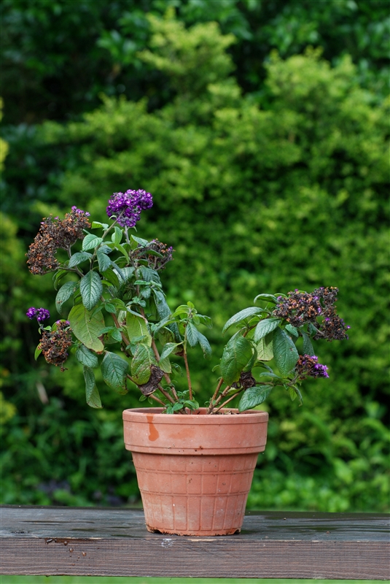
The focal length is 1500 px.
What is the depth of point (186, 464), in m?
1.682
